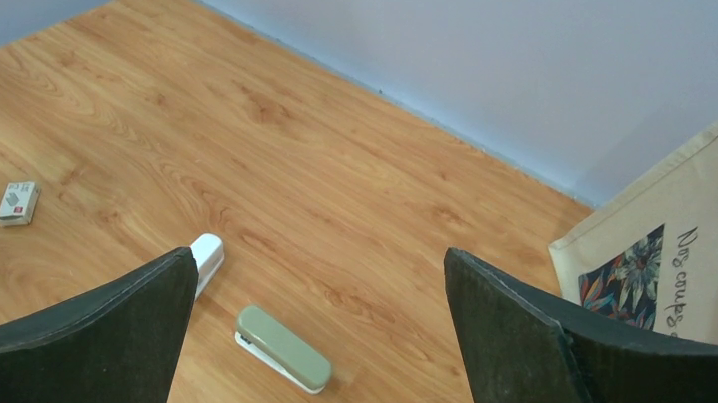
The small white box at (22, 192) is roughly 3.8 cm across.
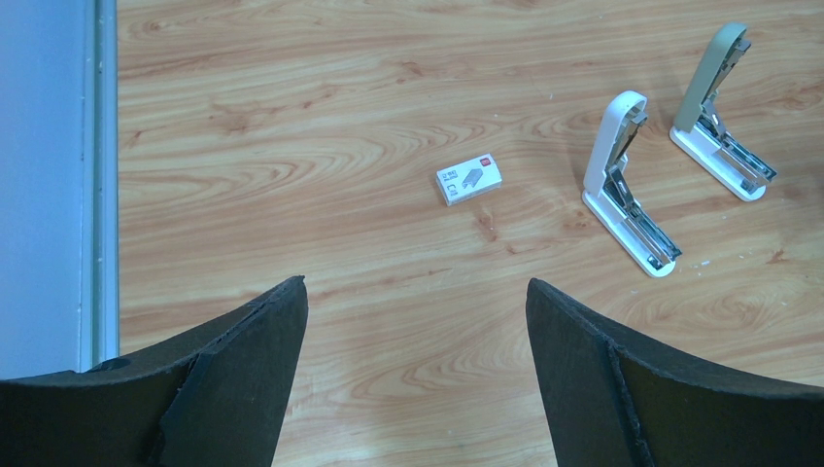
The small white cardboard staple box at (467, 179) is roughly 3.3 cm across.
